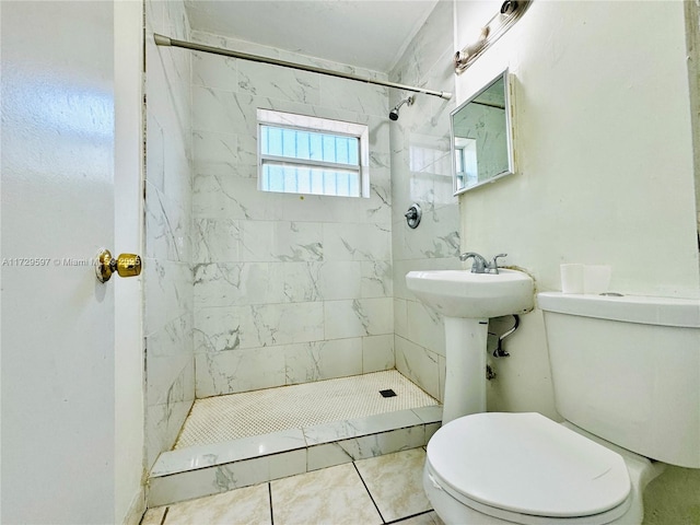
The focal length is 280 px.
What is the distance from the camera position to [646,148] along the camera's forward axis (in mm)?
746

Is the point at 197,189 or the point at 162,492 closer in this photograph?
the point at 162,492

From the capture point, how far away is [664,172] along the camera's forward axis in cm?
71

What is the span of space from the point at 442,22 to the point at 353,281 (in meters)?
1.64

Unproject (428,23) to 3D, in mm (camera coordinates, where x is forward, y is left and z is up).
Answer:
(1656, -468, 1429)

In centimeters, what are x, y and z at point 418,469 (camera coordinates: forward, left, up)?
(120, -30, -90)

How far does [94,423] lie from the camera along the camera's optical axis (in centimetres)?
44

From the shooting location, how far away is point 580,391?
2.55ft

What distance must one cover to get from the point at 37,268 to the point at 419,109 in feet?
6.32

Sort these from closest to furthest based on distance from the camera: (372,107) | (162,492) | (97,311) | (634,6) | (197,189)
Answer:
(97,311)
(634,6)
(162,492)
(197,189)
(372,107)

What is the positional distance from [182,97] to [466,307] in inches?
71.1

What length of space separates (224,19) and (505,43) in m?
1.59

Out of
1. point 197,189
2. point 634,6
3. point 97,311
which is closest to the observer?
point 97,311

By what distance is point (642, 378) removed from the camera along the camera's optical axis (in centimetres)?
65

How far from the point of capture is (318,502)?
1034 mm

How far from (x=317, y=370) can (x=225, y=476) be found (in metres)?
0.91

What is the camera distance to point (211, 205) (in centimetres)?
175

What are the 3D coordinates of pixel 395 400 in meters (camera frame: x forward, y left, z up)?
(1.64, -0.27, -0.82)

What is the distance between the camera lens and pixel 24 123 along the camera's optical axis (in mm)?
297

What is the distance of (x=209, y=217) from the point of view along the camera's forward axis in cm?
174

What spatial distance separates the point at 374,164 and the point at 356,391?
1.61 metres

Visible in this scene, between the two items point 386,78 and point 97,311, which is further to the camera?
point 386,78

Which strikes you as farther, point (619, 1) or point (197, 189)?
point (197, 189)
